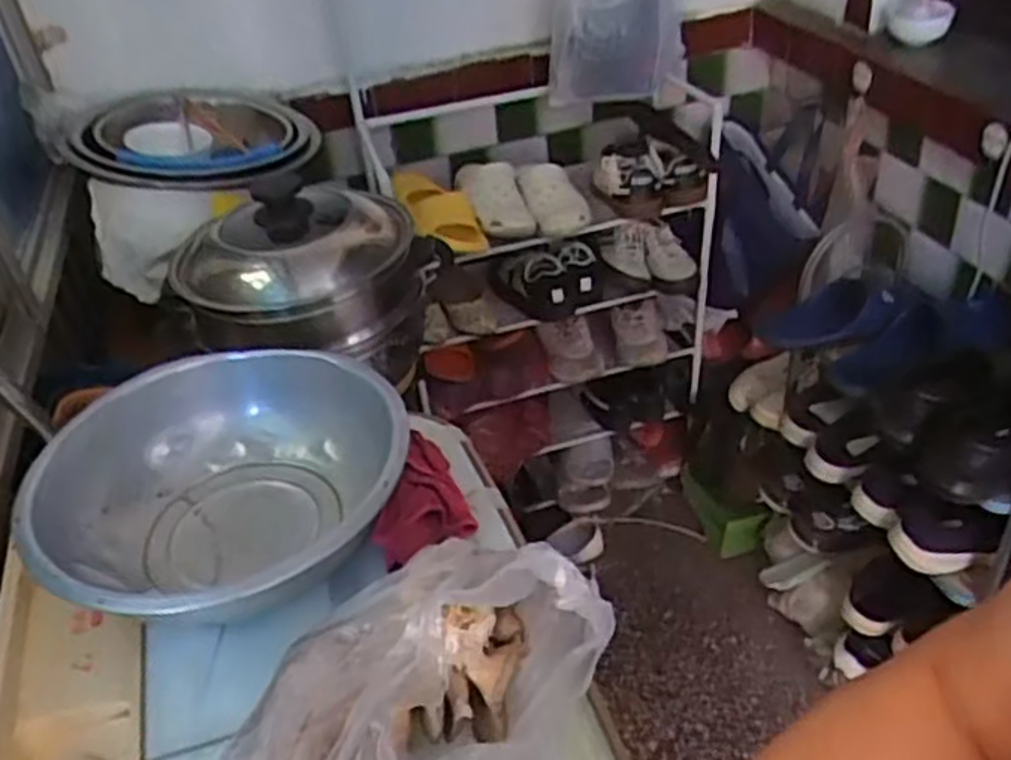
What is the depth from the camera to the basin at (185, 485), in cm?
79.3
